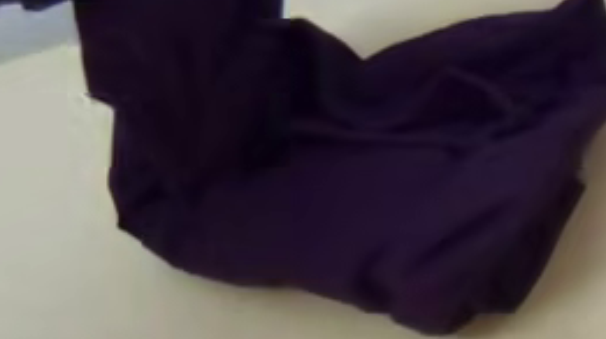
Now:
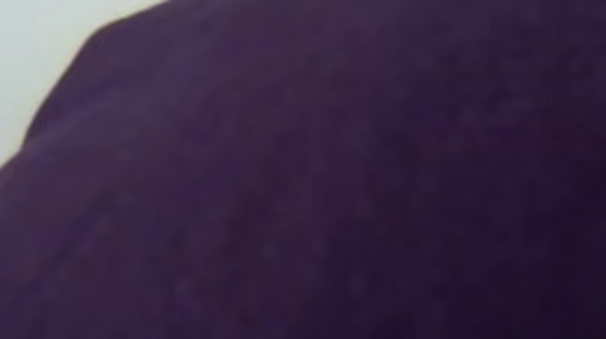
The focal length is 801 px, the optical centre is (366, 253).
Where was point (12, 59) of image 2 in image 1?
out of view
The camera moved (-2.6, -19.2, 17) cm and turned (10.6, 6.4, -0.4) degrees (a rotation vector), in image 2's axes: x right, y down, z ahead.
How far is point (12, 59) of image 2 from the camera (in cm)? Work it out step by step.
Same point in image 1: out of view, so can't triangulate
Depth by eye ≈ 42.3 cm
